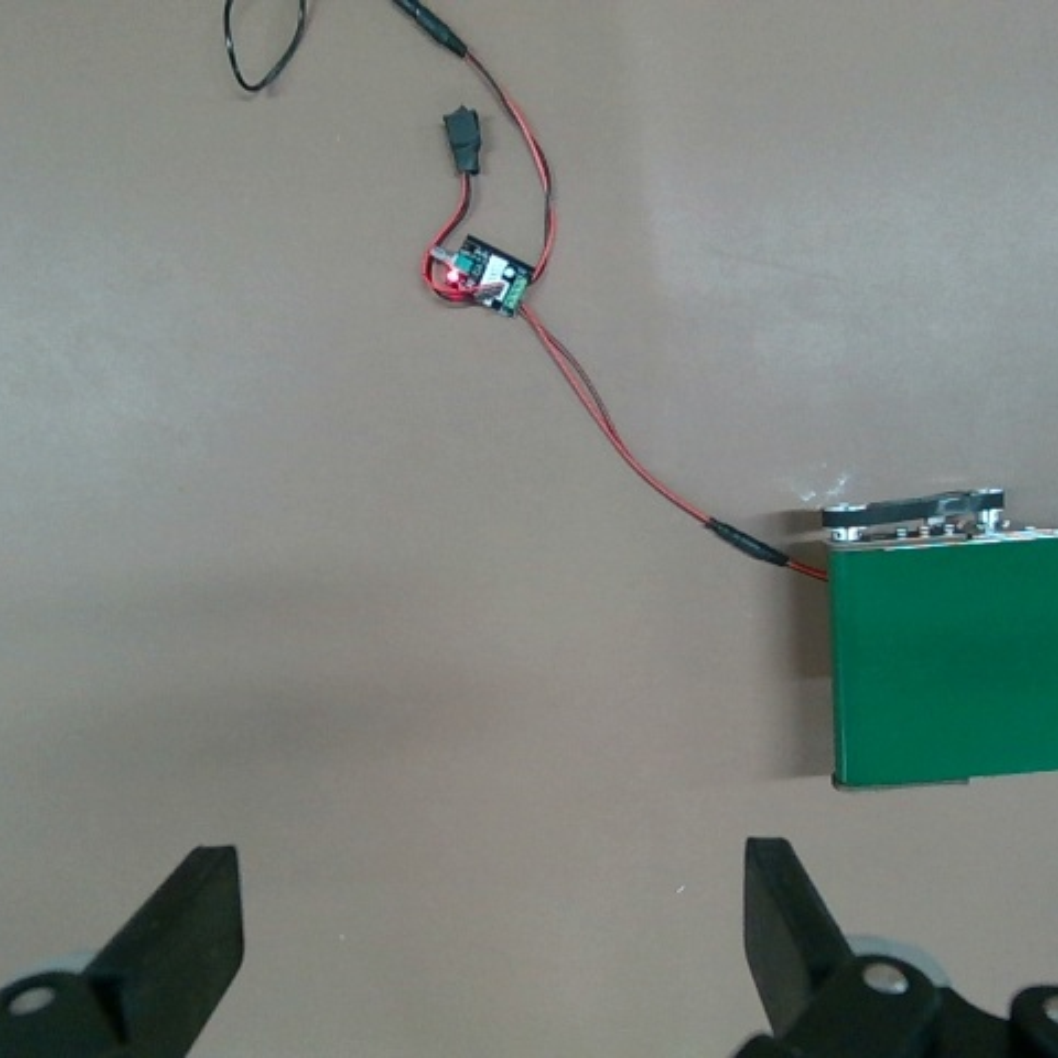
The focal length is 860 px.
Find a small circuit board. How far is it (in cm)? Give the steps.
Location: (503, 276)
Edges: (454, 259), (523, 294)
Size in pixels = sqrt((523 - 454)^2 + (294 - 259)^2) = 77 px
Real size: about 4.9 cm
Distance = focal length * real size / size in pixels = 860 * 4.9 / 77 = 54.7 cm
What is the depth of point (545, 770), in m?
0.60
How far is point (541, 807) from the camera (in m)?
0.61
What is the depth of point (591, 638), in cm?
59.0
